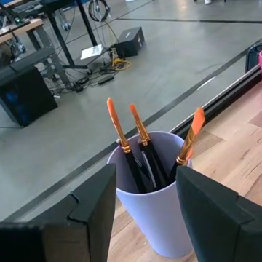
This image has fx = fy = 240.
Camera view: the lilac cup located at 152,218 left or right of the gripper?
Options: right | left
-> right
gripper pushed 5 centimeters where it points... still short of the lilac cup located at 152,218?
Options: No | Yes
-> Yes
